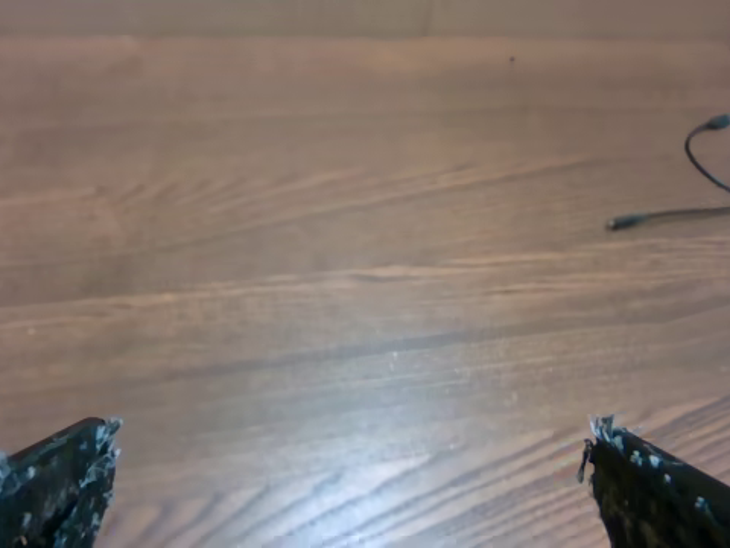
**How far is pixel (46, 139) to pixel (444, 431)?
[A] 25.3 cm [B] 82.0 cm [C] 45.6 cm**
C

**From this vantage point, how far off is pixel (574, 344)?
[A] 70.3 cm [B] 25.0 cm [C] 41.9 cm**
C

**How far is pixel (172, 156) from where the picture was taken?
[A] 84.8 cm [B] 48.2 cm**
B

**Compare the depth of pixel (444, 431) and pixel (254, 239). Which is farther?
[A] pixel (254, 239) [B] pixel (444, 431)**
A

